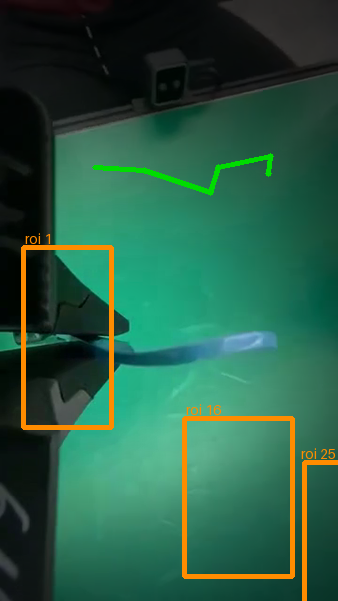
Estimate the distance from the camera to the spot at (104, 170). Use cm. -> 35.5 cm
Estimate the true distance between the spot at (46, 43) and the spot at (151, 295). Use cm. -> 43.8 cm
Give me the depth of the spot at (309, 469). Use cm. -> 27.5 cm
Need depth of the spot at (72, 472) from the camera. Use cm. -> 25.6 cm
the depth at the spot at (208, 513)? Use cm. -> 25.7 cm
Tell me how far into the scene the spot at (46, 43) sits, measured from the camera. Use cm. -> 45.1 cm
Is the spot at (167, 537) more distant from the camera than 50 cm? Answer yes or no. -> no
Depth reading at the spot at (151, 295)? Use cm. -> 31.2 cm
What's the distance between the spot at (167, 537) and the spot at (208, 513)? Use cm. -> 3.9 cm
